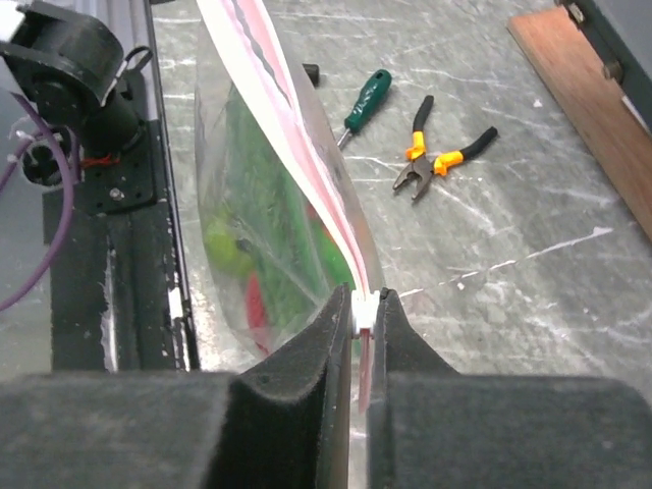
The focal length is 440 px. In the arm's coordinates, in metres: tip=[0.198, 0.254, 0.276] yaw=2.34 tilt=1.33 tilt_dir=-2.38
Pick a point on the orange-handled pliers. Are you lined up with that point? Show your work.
Orange-handled pliers: pixel (420, 170)
Where the gripper would land if lowered vertically: (367, 297)
Offset right in the picture ~ 0.047 m
Offset up in the picture ~ 0.234 m
Picture right, in the arm's axes = (cos(yaw), sin(yaw)) = (cos(2.34), sin(2.34)) = (-0.696, 0.718)
Picture up, in the arm's axes = (-sin(yaw), cos(yaw)) = (-0.718, -0.696)
Move = offset right * picture right + offset up * picture up = 0.047 * (-0.696, 0.718) + 0.234 * (-0.718, -0.696) = (-0.201, -0.129) m
Goal = tip + move = (0.198, 0.254) + (-0.201, -0.129) = (-0.003, 0.125) m
Distance to move = sqrt((-0.201)**2 + (-0.129)**2) = 0.239 m
Lined up (within 0.02 m)? 0.239 >= 0.02, so no
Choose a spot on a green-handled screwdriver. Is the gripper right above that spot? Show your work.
Green-handled screwdriver: pixel (372, 96)
Where the gripper would land if lowered vertically: (367, 297)
Offset right in the picture ~ -0.005 m
Offset up in the picture ~ 0.331 m
Picture right, in the arm's axes = (cos(yaw), sin(yaw)) = (cos(2.34), sin(2.34)) = (-0.696, 0.718)
Picture up, in the arm's axes = (-sin(yaw), cos(yaw)) = (-0.718, -0.696)
Move = offset right * picture right + offset up * picture up = -0.005 * (-0.696, 0.718) + 0.331 * (-0.718, -0.696) = (-0.234, -0.234) m
Goal = tip + move = (0.198, 0.254) + (-0.234, -0.234) = (-0.036, 0.020) m
Distance to move = sqrt((-0.234)**2 + (-0.234)**2) = 0.331 m
Lined up (within 0.02 m)? 0.331 >= 0.02, so no
